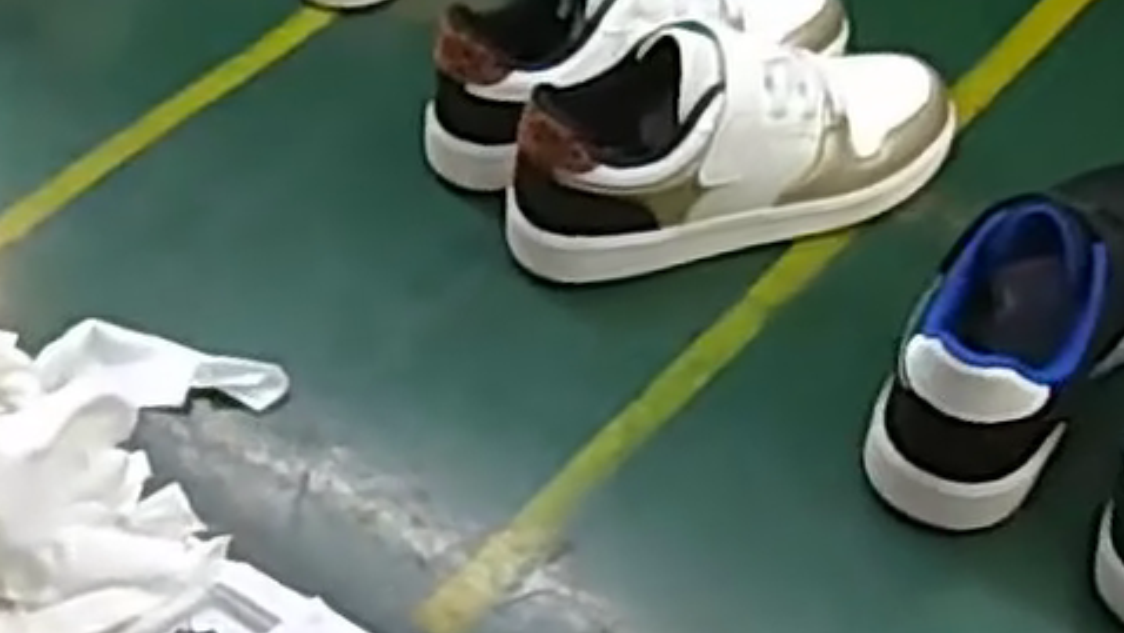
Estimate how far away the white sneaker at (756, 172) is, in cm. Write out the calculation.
Opposite edges: (503, 214), (956, 106)
Actual span across the view ≈ 22.6 cm
Span in the image = √((956 − 503)² + (214 − 106)²) = 466 px
Focal length ≈ 1600 px
Distance from the camera = focal length × actual span / span in the image = 1600 × 22.6 / 466 = 77.6 cm
